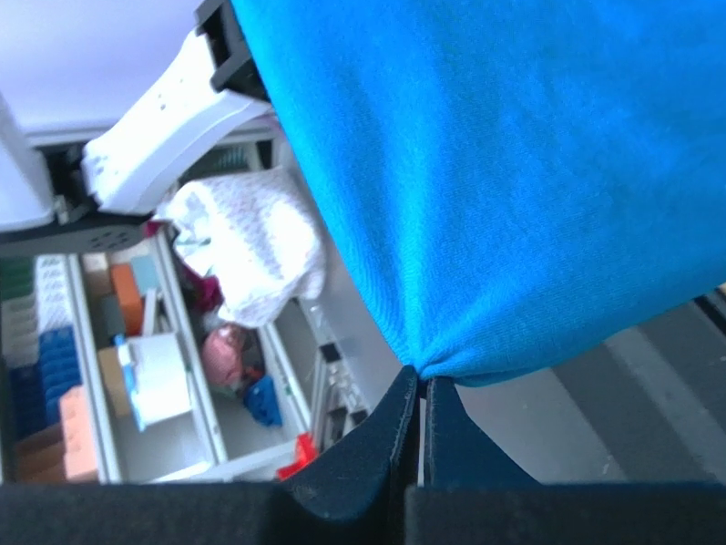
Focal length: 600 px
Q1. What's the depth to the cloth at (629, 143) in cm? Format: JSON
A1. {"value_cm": 14.4}

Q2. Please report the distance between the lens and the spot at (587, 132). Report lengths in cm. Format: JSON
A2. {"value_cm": 14.6}

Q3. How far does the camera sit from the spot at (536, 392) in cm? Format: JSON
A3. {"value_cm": 42.8}

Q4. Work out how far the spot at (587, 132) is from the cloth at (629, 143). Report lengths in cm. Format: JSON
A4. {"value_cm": 1.1}

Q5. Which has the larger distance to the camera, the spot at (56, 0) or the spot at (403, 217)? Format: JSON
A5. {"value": "spot at (56, 0)"}

